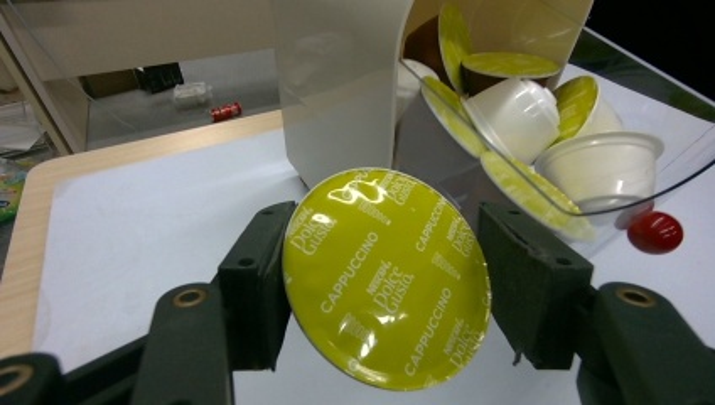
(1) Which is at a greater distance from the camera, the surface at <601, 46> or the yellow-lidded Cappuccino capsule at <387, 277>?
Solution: surface at <601, 46>
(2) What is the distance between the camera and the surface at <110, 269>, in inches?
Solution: 10.5
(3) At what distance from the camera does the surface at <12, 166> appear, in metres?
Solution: 1.384
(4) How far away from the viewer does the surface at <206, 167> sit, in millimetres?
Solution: 361
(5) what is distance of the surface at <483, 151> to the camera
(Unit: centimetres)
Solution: 13.9
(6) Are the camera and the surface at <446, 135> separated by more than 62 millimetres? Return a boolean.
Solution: true
